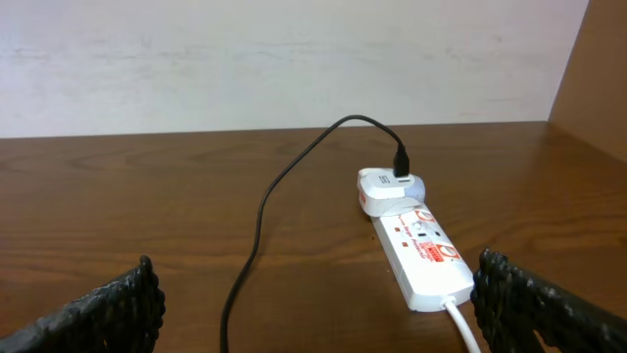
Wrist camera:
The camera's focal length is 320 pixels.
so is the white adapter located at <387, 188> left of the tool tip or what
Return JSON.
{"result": false}

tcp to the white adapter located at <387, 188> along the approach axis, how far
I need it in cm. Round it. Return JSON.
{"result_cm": 23}

